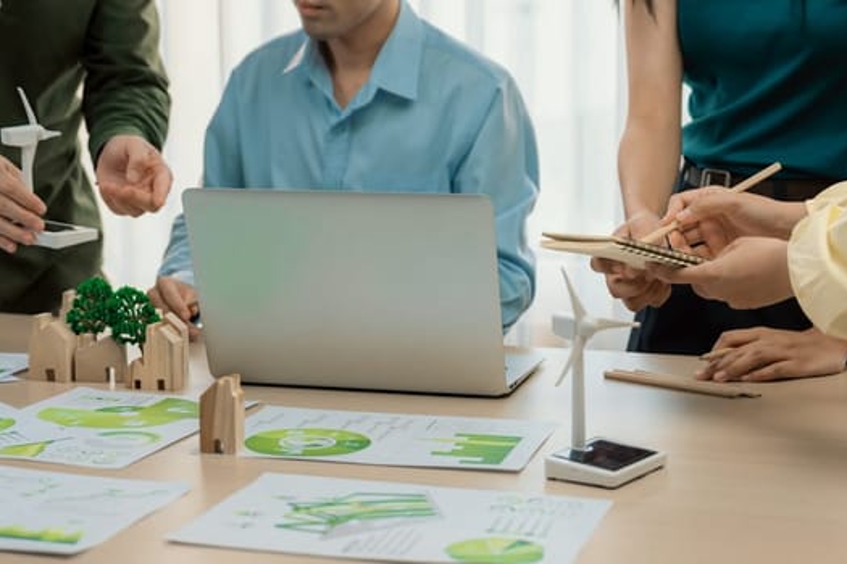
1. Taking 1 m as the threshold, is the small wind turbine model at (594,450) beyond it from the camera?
Yep
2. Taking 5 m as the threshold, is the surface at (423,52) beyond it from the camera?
Nope
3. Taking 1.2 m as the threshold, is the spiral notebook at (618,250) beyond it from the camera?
Yep
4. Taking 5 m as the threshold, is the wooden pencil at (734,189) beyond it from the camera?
Nope
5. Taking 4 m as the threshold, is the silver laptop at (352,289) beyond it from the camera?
Nope
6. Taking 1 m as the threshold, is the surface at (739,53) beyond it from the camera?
Yep
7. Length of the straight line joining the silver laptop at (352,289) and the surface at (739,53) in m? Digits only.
0.60
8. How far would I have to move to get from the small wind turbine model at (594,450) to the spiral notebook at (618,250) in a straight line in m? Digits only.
0.21
